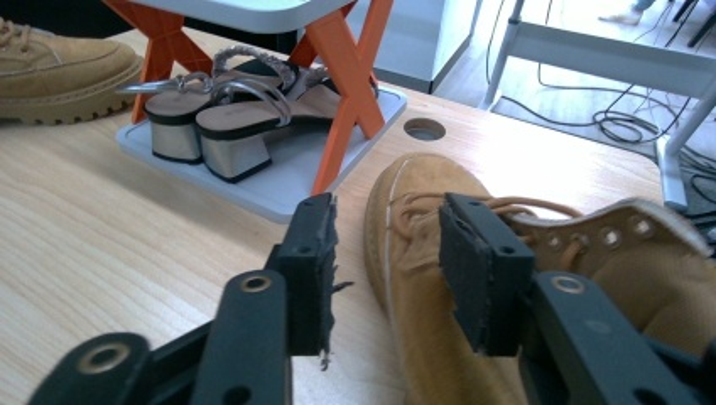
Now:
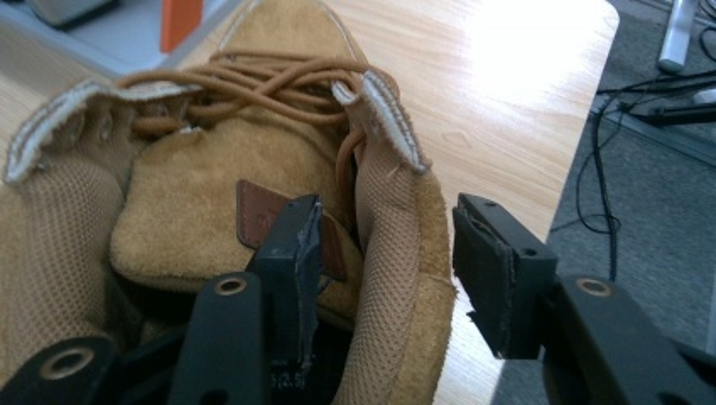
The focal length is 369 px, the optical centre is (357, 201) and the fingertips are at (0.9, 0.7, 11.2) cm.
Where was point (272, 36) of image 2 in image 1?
[434, 183]
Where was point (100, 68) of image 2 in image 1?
[260, 208]
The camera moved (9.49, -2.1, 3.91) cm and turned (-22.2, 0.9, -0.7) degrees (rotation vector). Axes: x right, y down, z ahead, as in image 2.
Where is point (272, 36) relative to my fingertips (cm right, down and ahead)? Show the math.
Match in image 1: (434, 183)
Lens distortion: small
With the camera's turn undone = (434, 183) rotated by (22.2, -0.9, 0.7) degrees = (437, 30)
Parallax in x = 437 - 272 = 165 px
Pixels from centre = 437 - 357 = 80 px
Depth = (focal length · move right - pixels from centre · move ahead) / parallax = (369 · 9.49 - 80 · 3.91) / 165 = (3501.81 - 312.8) / 165 = 3189.01 / 165 = 19.3 cm
Right of the camera = (x - centre x) · depth / focal length = (272 - 357) · 19.3 / 369 = -4.4 cm
Down from the camera = (y - centre y) · depth / focal length = (36 - 201) · 19.3 / 369 = -8.6 cm
From the fingertips = (right, down, depth) - fingertips = (-4.4, -8.6, 19.3) - (0.9, 0.7, 11.2) = (-5.3, -9.3, 8.1) cm
If I closed now, would that point be between the fingertips? no
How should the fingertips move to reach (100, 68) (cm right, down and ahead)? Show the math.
Match in image 1: (260, 208)
Lens distortion: small
With the camera's turn undone = (260, 208) rotated by (22.2, -0.9, 0.7) degrees = (247, 57)
Parallax in x = 247 - 100 = 147 px
Pixels from centre = 247 - 357 = -110 px
Depth = (focal length · move right - pixels from centre · move ahead) / parallax = (369 · 9.49 - (-110) · 3.91) / 147 = (3501.81 - (-430.1)) / 147 = 3931.91 / 147 = 26.7 cm
Right of the camera ≈ -18.8 cm
Down from the camera ≈ -9.8 cm
From the fingertips = (right, down, depth) - fingertips = (-18.8, -9.8, 26.7) - (0.9, 0.7, 11.2) = (-19.7, -10.5, 15.5) cm
If I closed now, would that point be between the fingertips? no
